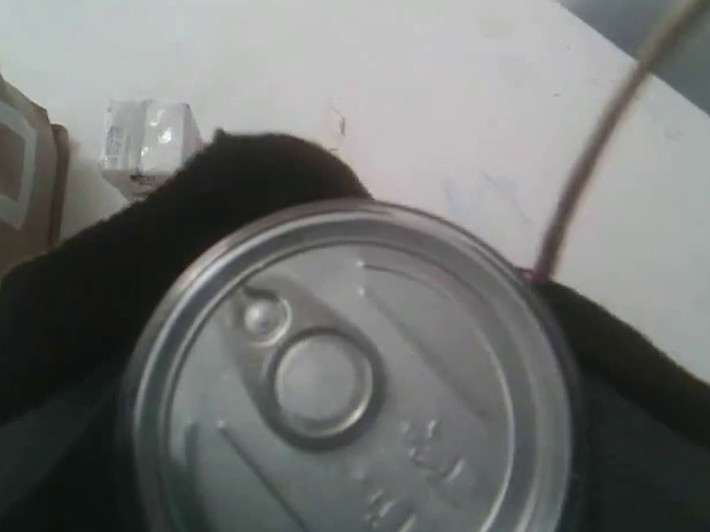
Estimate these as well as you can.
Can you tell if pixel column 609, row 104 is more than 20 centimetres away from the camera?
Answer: Yes
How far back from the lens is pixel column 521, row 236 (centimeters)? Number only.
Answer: 40.5
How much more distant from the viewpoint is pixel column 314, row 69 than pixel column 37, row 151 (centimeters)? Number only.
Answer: 6.2
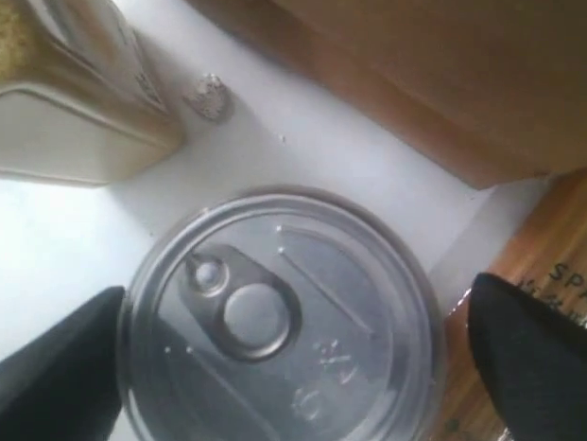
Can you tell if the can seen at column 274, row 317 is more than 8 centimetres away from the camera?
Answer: Yes
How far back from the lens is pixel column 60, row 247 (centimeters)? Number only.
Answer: 23.1
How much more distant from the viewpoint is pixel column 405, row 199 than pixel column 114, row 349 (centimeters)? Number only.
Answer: 12.7
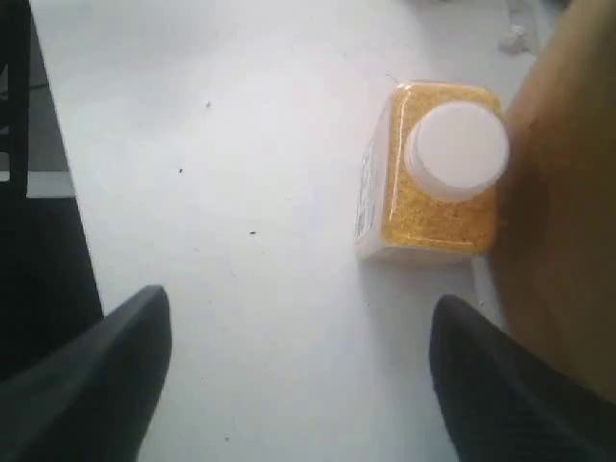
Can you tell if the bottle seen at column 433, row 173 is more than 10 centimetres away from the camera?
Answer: Yes
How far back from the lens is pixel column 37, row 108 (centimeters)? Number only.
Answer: 38.1
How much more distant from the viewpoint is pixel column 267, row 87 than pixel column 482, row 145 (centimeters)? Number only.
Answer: 17.4
